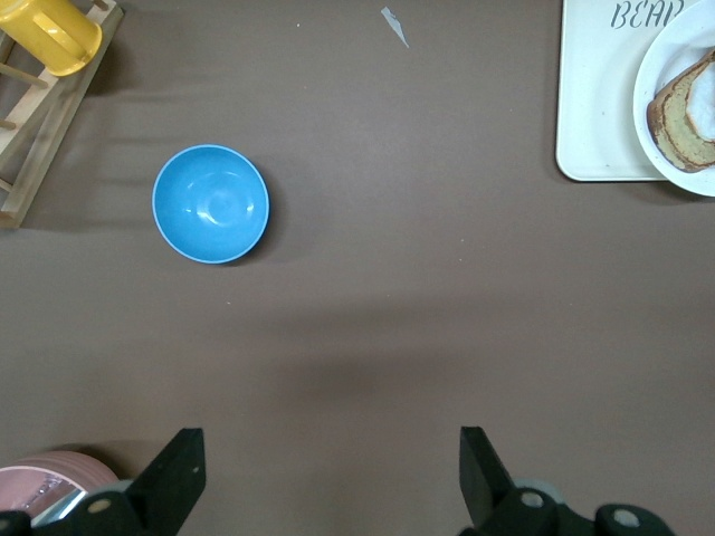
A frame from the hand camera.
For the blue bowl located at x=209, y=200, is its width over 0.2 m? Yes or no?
No
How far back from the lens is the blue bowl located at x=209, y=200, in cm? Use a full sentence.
The distance from the camera to the blue bowl located at x=209, y=200 is 53.4 cm.
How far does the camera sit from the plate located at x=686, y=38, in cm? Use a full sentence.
The distance from the camera to the plate located at x=686, y=38 is 51.6 cm.
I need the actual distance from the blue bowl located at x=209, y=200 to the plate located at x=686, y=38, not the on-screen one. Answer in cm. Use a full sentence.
The segment joining the blue bowl located at x=209, y=200 and the plate located at x=686, y=38 has a length of 60.9 cm.
